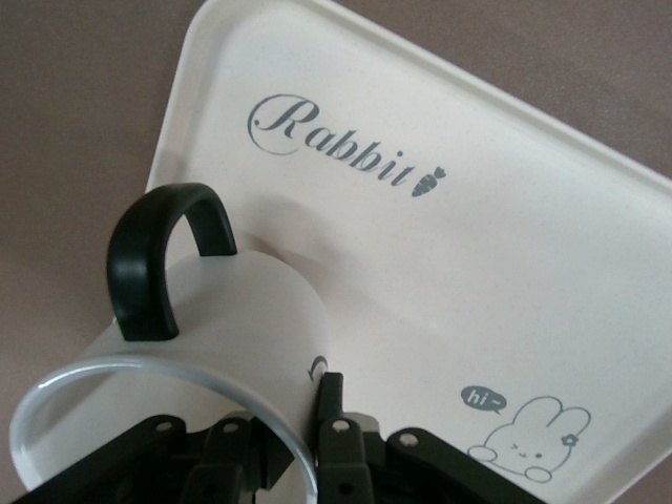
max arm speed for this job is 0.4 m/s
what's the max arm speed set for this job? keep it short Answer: 0.4 m/s
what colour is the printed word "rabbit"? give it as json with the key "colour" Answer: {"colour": "grey"}
Determine the distance from the cup @ x=211, y=348 to the spot at pixel x=431, y=57. Tell me briefly. Answer: About 135 mm apart.
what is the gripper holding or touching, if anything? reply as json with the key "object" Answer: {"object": "mug"}
Please determine whether the cup @ x=211, y=348 is closer to the camera than the spot at pixel x=617, y=66. (Y/N) Answer: Y.
Measure the spot at pixel x=205, y=290 to the spot at pixel x=617, y=66, straight line. Tell me briefly. Answer: approx 178 mm
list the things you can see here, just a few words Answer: mug, tray, gripper fingers
